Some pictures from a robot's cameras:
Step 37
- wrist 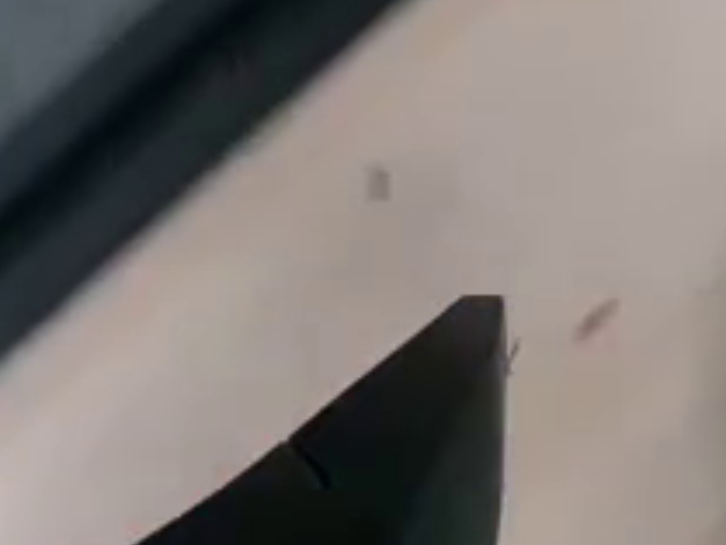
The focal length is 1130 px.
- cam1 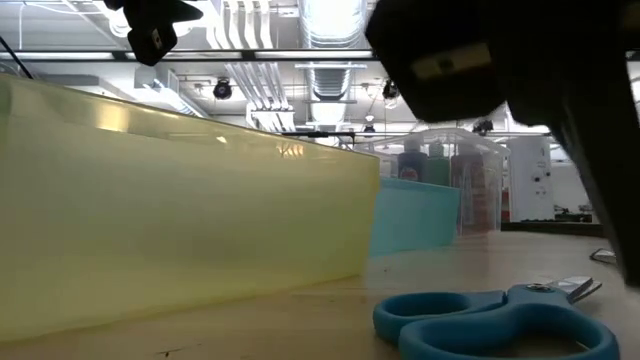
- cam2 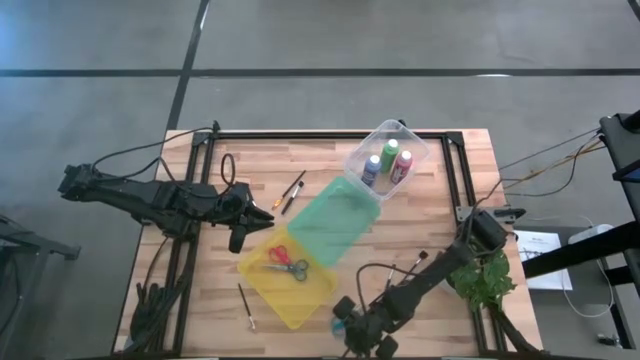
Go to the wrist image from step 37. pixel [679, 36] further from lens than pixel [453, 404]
Yep.
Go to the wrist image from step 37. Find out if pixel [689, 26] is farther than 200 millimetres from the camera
Nope.
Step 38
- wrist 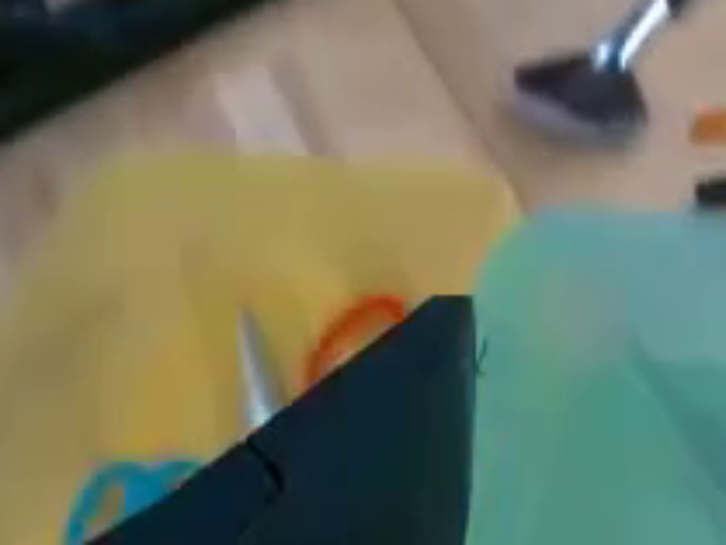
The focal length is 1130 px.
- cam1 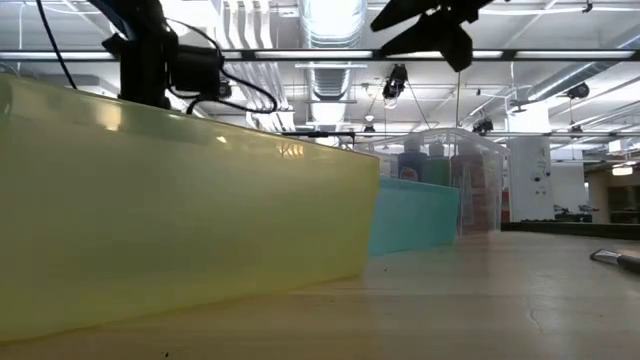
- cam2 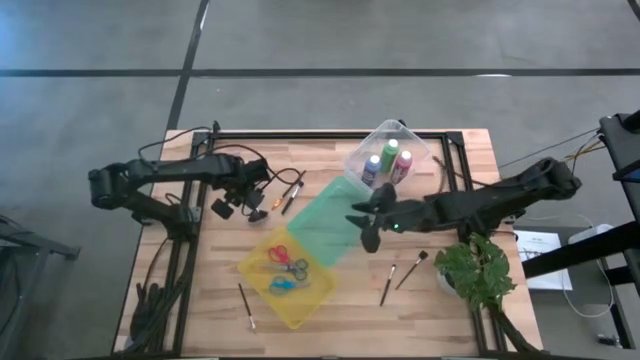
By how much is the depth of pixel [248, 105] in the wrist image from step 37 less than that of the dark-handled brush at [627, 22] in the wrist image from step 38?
350 millimetres.
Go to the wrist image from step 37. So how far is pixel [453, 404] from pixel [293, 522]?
19 millimetres.
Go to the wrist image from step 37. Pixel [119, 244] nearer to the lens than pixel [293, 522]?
Nope.
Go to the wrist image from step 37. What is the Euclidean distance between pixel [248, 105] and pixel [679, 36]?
51 millimetres.
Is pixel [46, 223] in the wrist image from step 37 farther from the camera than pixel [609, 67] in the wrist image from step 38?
Nope.
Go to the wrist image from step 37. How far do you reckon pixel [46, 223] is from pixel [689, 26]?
78 millimetres.
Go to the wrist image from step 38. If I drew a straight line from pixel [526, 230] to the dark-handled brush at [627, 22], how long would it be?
179 millimetres.
